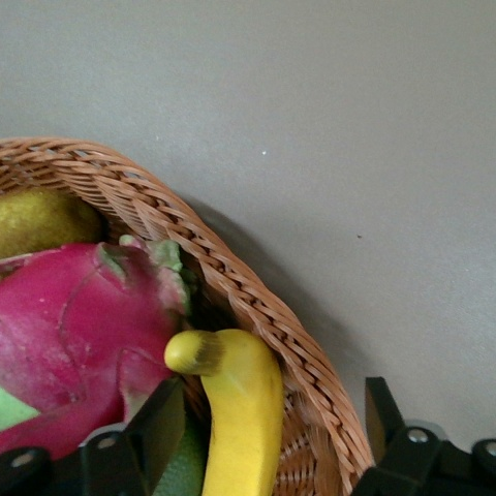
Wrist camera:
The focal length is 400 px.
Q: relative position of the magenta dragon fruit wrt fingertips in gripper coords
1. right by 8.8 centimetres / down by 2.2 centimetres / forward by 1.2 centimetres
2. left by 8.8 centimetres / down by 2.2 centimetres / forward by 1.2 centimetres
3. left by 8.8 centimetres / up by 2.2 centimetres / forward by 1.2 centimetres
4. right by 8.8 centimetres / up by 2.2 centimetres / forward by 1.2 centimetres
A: 3. left by 8.8 centimetres / up by 2.2 centimetres / forward by 1.2 centimetres
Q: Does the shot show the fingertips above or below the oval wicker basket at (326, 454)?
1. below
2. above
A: 2. above
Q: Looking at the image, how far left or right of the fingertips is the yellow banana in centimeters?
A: left by 1.8 centimetres
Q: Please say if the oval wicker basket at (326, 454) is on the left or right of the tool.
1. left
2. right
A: 2. right
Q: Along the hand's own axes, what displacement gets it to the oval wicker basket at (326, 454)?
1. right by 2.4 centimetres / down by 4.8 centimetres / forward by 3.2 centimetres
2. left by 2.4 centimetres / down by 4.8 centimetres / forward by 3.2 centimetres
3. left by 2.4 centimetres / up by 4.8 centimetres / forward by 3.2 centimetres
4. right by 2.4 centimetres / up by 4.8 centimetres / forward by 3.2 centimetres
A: 1. right by 2.4 centimetres / down by 4.8 centimetres / forward by 3.2 centimetres
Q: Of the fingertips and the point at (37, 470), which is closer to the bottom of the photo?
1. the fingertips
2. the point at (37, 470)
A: 2. the point at (37, 470)
